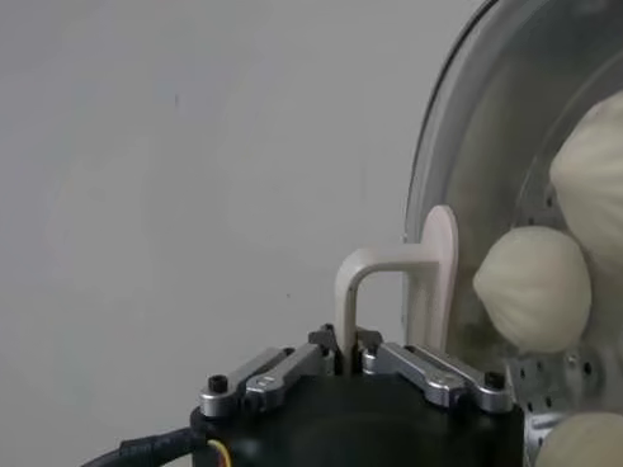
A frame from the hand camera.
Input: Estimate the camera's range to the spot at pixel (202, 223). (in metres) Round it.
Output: 0.49 m
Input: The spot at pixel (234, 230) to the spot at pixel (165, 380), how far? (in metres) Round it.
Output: 0.21 m
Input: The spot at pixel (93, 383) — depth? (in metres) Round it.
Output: 0.53 m
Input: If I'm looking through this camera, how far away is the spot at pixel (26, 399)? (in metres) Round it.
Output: 0.53 m
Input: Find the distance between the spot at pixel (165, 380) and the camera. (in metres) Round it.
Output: 0.52 m
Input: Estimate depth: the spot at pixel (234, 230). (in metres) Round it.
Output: 0.49 m
